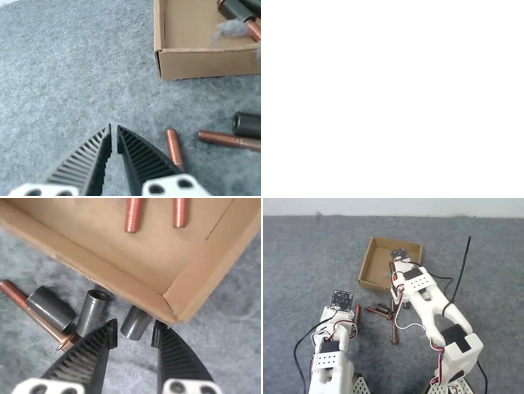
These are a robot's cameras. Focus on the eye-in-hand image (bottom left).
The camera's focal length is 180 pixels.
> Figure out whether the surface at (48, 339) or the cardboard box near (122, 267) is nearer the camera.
The cardboard box near (122, 267)
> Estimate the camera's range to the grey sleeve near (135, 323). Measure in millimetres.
136 millimetres
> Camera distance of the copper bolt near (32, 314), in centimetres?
14.3 centimetres
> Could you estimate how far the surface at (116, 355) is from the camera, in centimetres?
16.1 centimetres
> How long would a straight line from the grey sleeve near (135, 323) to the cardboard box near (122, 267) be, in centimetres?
4.3 centimetres
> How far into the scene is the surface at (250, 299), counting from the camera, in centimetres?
14.2 centimetres
